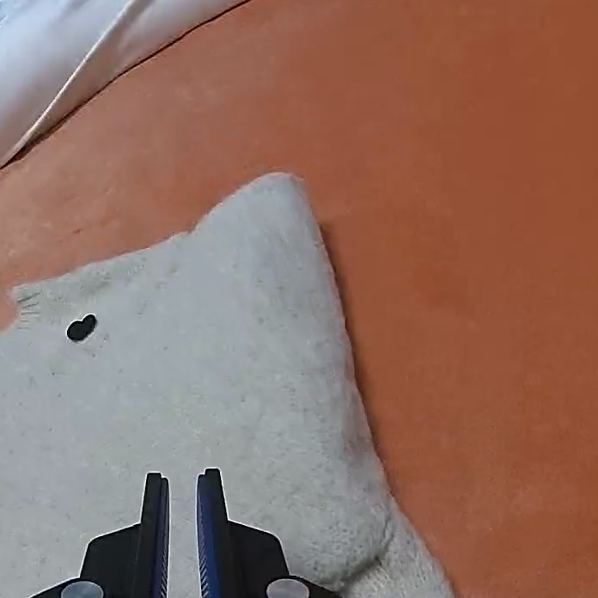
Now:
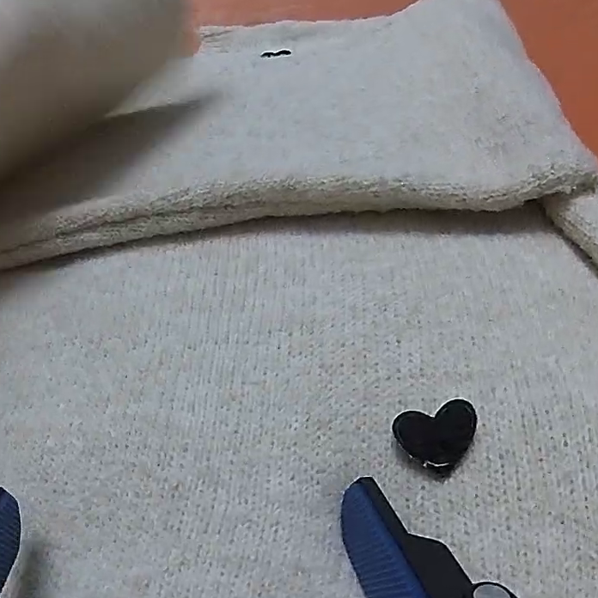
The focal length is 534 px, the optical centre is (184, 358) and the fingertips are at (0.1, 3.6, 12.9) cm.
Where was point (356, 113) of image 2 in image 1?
[135, 472]
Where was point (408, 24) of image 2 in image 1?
[194, 265]
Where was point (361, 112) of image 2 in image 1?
[139, 468]
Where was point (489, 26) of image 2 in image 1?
[269, 266]
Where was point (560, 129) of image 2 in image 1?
[332, 492]
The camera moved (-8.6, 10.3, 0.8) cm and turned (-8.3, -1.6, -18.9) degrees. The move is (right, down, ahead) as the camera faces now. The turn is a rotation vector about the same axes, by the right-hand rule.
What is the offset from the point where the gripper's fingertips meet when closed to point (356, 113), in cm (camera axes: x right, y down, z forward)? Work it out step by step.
Same point in image 1: (135, 472)
Lens distortion: too large to triangulate
Estimated depth: about 18.5 cm
Right of the camera: about 6.8 cm
Down from the camera: about -9.6 cm
From the fingertips = (right, down, depth) - fingertips = (6.8, -9.6, 18.5) - (0.1, 3.6, 12.9) = (6.7, -13.2, 5.6) cm
Between the fingers? no
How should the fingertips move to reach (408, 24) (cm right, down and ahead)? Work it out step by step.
Same point in image 1: (194, 265)
Lens distortion: too large to triangulate
Estimated depth: about 22.3 cm
Right of the camera: about 11.9 cm
Down from the camera: about -17.7 cm
From the fingertips = (right, down, depth) - fingertips = (11.9, -17.7, 22.3) - (0.1, 3.6, 12.9) = (11.8, -21.3, 9.4) cm
Between the fingers? no
